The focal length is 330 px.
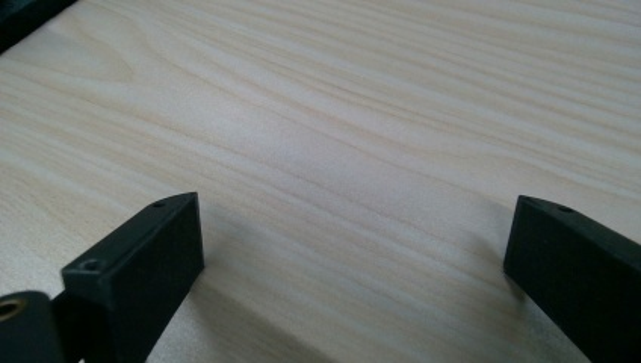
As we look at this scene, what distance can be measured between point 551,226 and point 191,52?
14.2 cm

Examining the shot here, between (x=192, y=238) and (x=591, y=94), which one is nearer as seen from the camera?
(x=192, y=238)

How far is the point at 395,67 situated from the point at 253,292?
0.338 ft

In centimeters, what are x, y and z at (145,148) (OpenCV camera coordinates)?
(-6.2, -1.2, 11.7)

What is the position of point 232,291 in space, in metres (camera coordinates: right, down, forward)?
(-0.025, 0.032, 0.095)

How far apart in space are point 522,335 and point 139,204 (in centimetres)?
12.1

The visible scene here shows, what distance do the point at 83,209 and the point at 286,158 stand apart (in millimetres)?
68

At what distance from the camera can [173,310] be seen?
0.07 meters

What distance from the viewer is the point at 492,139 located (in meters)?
0.12

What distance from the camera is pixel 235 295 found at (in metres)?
0.09

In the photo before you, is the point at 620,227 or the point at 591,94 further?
the point at 591,94

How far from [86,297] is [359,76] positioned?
11.6 cm

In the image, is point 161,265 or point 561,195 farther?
point 561,195

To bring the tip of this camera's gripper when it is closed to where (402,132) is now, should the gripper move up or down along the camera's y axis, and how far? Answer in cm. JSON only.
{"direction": "up", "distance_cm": 2.5}

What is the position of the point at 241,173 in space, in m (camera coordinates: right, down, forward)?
(-0.027, -0.003, 0.113)

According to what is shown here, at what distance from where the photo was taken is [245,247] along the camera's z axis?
101 millimetres

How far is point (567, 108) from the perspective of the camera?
4.98 inches

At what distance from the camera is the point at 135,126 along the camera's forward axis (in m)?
0.12

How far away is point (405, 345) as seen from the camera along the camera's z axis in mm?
88

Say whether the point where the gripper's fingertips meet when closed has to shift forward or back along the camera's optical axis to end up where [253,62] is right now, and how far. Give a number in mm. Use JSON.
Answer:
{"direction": "forward", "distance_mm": 25}

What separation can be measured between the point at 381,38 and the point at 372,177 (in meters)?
0.07

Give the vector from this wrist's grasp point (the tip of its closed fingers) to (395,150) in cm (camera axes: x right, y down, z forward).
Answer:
(1.8, -1.8, 0.5)

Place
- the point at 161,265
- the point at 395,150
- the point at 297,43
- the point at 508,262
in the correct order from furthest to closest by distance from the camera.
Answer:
the point at 297,43, the point at 395,150, the point at 508,262, the point at 161,265

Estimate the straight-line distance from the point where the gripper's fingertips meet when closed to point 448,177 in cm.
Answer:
3.6

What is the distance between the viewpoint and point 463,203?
0.353 ft

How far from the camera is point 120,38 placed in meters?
0.14

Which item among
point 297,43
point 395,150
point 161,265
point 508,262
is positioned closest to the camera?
point 161,265
